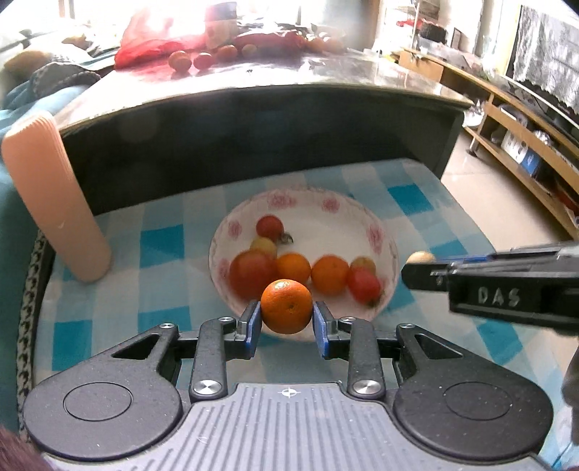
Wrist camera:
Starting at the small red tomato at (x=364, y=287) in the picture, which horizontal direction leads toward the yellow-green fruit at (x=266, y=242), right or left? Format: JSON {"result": "left"}
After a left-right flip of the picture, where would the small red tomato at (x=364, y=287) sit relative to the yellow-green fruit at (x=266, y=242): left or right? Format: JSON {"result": "left"}
